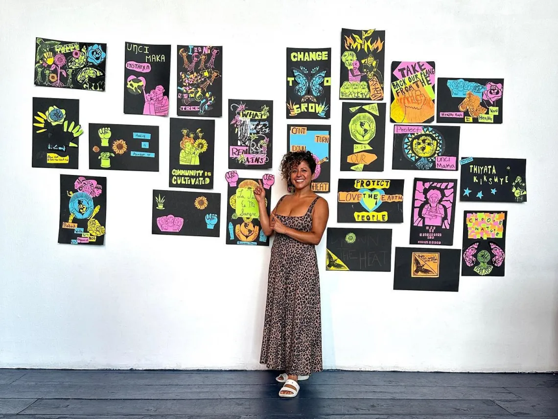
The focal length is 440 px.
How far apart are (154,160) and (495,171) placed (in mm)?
2589

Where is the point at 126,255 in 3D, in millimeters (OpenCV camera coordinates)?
(-1152, 347, 3318)

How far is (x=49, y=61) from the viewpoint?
10.7ft

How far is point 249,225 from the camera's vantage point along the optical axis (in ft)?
10.9

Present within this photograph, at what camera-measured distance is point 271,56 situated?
3307 mm

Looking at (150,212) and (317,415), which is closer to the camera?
(317,415)

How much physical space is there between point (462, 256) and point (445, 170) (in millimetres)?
672

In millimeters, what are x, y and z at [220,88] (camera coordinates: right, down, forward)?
(-441, -905, 3297)

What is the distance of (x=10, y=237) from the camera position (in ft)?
10.8

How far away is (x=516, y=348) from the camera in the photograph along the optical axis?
340 cm

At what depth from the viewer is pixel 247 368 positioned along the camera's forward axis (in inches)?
131

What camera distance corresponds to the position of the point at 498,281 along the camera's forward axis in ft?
11.1

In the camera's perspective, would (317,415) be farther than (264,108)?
No

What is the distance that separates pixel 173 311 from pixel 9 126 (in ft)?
6.02

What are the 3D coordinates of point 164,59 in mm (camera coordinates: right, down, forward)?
(-852, -1120, 3285)

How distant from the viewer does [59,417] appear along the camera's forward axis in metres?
2.50

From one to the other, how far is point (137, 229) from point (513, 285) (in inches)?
114

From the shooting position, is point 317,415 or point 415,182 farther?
point 415,182

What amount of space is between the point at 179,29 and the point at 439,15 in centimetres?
196

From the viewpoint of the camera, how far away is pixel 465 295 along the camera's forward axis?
3381 mm

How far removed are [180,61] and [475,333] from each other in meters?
3.04
